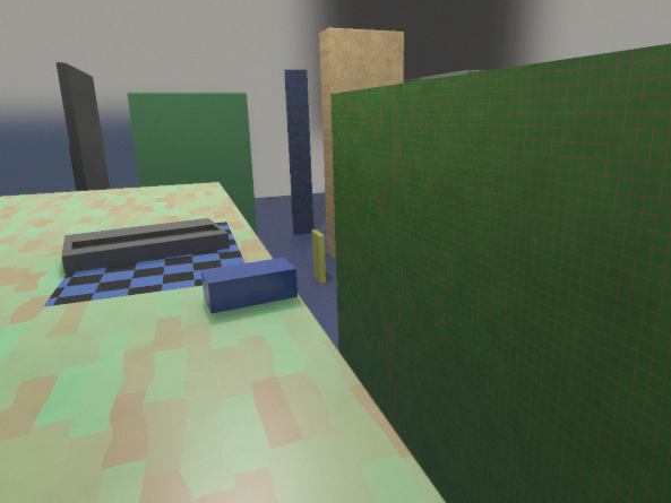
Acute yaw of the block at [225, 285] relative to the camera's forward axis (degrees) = 67
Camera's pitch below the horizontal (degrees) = 17
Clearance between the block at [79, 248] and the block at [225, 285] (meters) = 0.175
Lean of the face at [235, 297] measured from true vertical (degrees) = 0
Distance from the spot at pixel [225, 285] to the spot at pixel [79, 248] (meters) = 0.314
